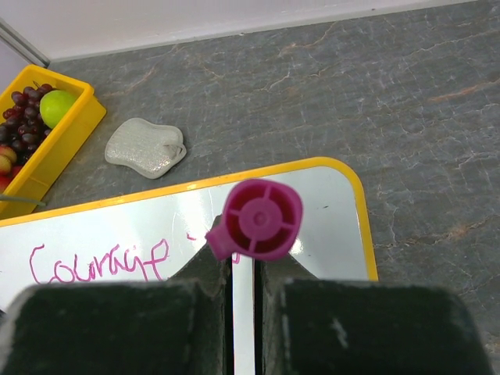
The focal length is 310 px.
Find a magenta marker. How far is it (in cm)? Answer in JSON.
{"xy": [261, 219], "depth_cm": 7.1}
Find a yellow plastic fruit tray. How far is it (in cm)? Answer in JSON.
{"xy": [49, 160], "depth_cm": 51.9}
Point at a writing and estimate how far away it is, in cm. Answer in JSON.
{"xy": [112, 263], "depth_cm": 23.6}
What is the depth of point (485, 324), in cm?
3.2
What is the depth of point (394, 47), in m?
0.432
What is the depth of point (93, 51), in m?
0.700
